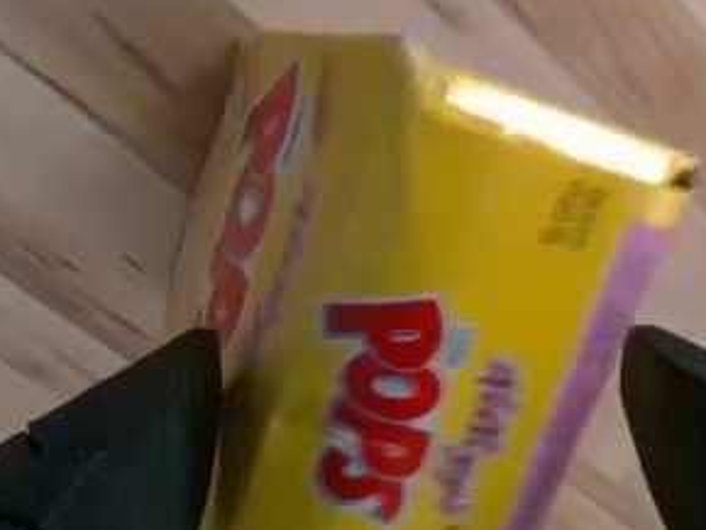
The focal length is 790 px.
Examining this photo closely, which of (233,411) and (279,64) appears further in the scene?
(279,64)

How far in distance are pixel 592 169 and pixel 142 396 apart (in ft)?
0.17

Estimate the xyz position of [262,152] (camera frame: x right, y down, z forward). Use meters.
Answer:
(-0.015, -0.018, 0.128)

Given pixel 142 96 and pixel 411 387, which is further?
pixel 142 96

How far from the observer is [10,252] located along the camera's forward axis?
196 mm

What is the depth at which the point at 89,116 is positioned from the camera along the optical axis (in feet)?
0.62

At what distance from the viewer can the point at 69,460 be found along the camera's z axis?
7.0 cm

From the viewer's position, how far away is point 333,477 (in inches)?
3.44

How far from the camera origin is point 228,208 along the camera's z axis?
0.14 m

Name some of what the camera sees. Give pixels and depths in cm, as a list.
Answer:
- yellow cereal box (414, 370): 8.4 cm

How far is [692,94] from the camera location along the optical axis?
0.22m

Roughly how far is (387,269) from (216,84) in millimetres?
126

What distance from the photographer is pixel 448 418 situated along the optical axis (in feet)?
0.28

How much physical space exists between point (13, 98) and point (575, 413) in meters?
0.15

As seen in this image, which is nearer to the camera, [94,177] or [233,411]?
[233,411]

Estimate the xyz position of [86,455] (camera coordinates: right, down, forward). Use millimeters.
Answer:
(-23, 17, 71)

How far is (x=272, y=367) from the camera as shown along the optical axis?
0.310 ft
